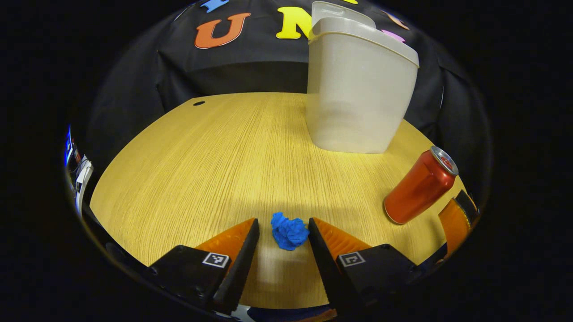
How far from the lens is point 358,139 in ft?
0.71

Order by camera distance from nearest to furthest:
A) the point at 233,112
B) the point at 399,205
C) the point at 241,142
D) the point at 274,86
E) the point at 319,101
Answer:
the point at 399,205 < the point at 319,101 < the point at 241,142 < the point at 233,112 < the point at 274,86

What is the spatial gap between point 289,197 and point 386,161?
0.21m

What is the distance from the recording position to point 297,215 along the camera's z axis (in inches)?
5.76

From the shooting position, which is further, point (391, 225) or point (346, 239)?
point (391, 225)

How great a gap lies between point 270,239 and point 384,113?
0.844 ft

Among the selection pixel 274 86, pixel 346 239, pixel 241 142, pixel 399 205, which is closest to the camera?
pixel 346 239

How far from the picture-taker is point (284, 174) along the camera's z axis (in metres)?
0.19

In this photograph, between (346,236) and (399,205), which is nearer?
(346,236)

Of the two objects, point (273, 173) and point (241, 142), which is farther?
point (241, 142)

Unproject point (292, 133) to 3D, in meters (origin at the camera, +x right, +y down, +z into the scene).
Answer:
(0.015, -0.070, 0.276)

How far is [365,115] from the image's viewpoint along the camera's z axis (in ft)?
0.61

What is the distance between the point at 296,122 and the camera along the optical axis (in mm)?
320

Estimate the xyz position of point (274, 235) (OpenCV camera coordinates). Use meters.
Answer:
(-0.010, 0.078, 0.123)

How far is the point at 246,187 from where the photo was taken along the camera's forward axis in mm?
171

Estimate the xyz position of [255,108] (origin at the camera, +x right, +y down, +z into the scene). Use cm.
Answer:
(-8.7, -19.3, 39.4)

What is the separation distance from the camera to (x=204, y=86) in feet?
1.64

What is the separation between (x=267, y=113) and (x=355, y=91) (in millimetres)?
250

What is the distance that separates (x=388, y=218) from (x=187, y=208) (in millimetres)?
255

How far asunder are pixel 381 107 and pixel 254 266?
288mm

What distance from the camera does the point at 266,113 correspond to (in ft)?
1.17

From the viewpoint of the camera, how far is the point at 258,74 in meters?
0.49

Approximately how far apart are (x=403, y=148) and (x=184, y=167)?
47.9 centimetres
